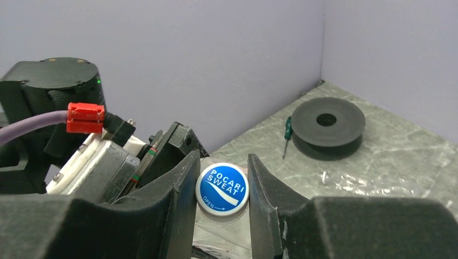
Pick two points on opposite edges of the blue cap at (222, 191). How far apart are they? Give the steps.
Physical size ~ 2.8 cm
Edge pixels: (222, 163), (222, 216)
Apparent size = 216 - 163 = 53 px
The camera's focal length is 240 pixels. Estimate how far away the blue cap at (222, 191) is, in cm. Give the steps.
Distance = focal length * physical size / apparent size = 240 * 2.8 / 53 = 12.7 cm
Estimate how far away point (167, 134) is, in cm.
20.1
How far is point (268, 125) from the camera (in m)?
0.795
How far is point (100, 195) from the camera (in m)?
0.134
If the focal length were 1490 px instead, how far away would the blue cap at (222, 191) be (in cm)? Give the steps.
Distance = focal length * physical size / apparent size = 1490 * 2.8 / 53 = 78.7 cm
